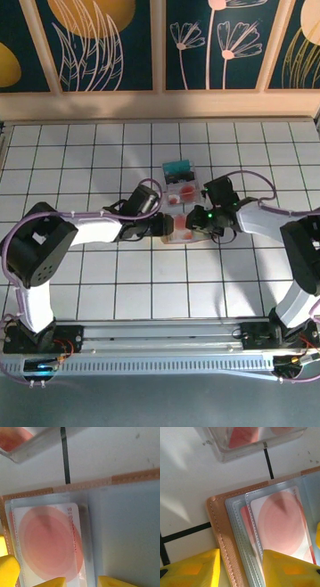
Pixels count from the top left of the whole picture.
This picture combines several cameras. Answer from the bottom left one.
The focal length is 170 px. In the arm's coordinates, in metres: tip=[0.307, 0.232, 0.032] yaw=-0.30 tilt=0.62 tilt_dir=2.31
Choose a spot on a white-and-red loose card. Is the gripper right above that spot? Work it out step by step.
White-and-red loose card: at (2, 434)
Where the gripper would land: (88, 578)
Error right in the image ≈ -0.052 m
Error up in the image ≈ 0.088 m
Image right, in the arm's axes = (cos(yaw), sin(yaw)) = (cos(-0.30), sin(-0.30)) = (0.955, -0.296)
Image up, in the arm's axes = (-sin(yaw), cos(yaw)) = (0.296, 0.955)
Move = error right * image right + error up * image up = -0.052 * (0.955, -0.296) + 0.088 * (0.296, 0.955) = (-0.024, 0.099) m
Target = tip + move = (0.307, 0.232) + (-0.024, 0.099) = (0.283, 0.331) m
Distance to move = sqrt((-0.024)^2 + 0.099^2) = 0.102 m
Lined up (within 0.02 m)? 0.102 >= 0.02, so no
